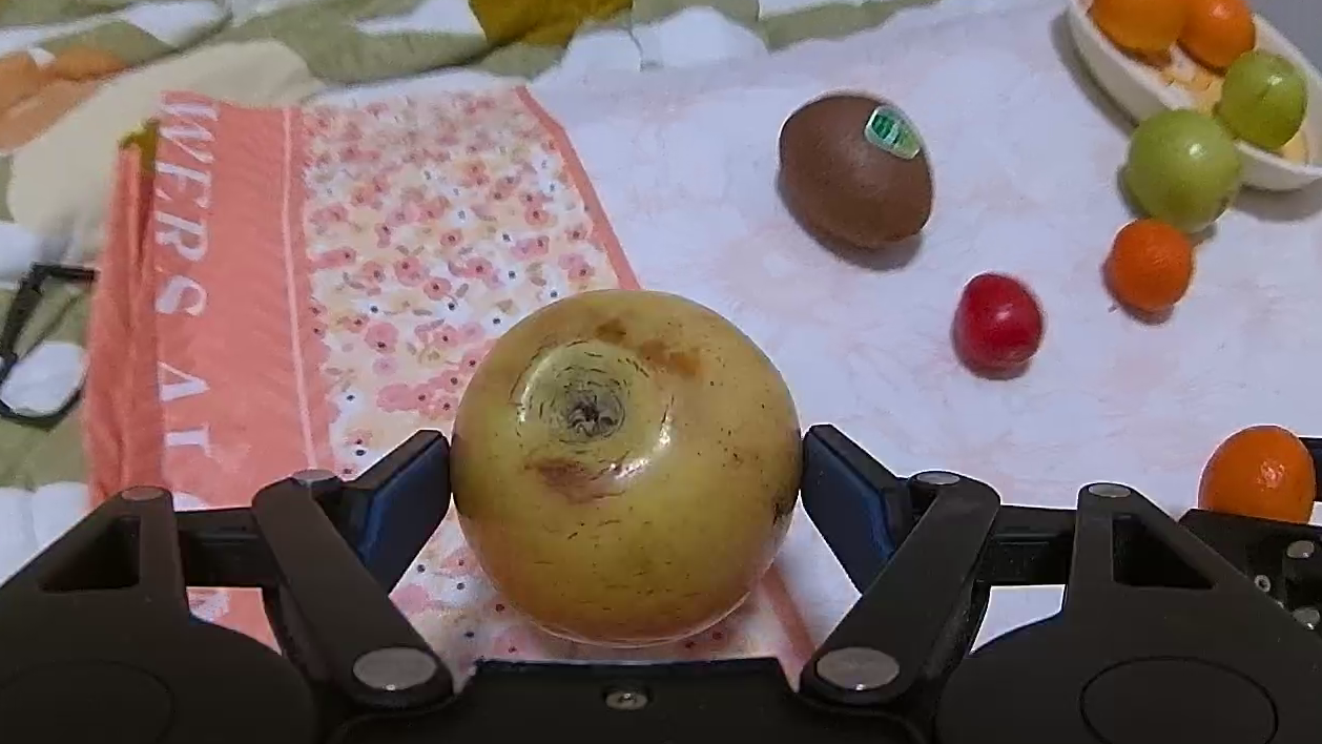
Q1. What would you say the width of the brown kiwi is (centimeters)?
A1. around 5.4 centimeters

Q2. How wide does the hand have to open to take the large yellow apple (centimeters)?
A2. around 6.2 centimeters

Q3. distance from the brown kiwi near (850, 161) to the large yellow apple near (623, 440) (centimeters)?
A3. around 16.5 centimeters

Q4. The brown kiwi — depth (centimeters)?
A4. around 25.6 centimeters

